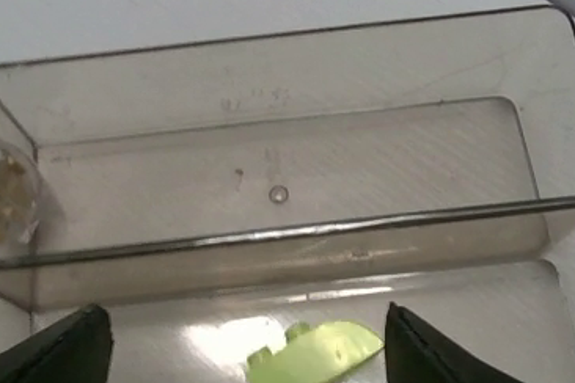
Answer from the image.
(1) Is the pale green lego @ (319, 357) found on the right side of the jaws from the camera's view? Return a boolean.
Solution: True
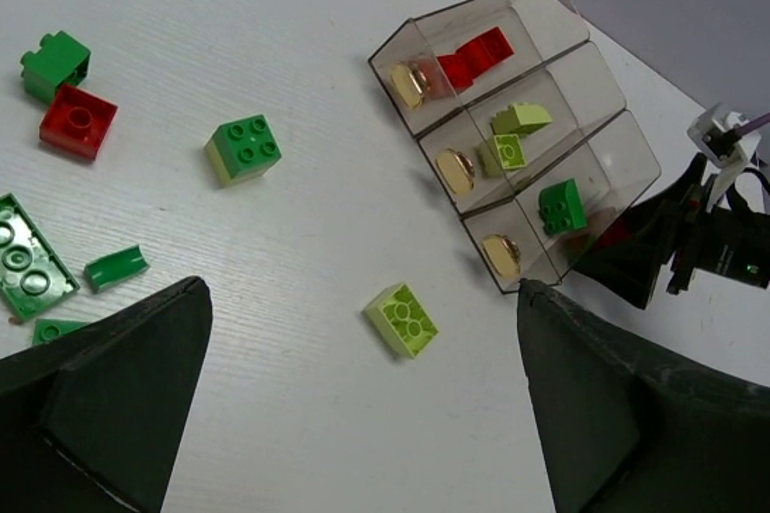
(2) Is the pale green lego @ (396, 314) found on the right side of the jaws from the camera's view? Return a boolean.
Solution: True
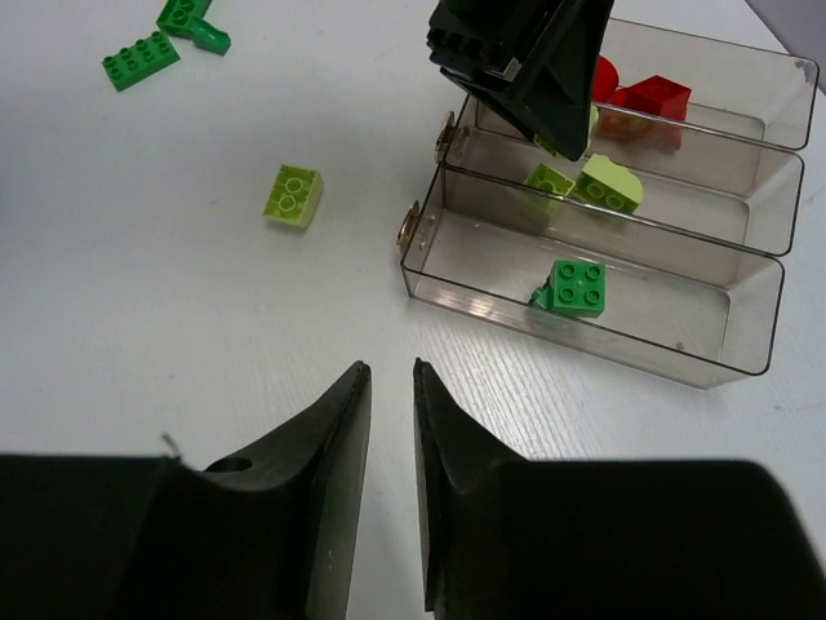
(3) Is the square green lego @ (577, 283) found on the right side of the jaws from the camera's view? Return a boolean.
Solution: True
